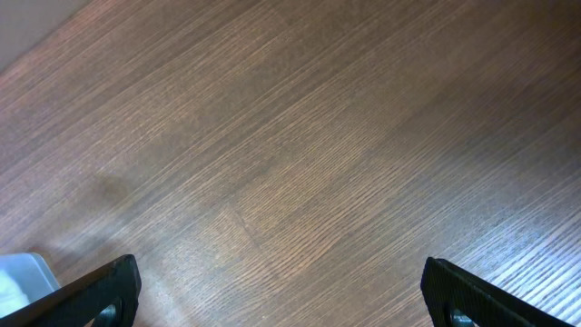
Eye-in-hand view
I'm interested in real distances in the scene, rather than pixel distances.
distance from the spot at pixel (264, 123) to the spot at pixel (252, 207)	9.0 centimetres
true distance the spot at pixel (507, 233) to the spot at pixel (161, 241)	34.9 centimetres
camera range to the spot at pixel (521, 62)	30.5 centimetres
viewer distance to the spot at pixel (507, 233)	28.6 centimetres
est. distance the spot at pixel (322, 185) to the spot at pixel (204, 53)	19.6 centimetres
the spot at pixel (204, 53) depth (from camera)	32.8 centimetres
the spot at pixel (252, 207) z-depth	30.5 centimetres
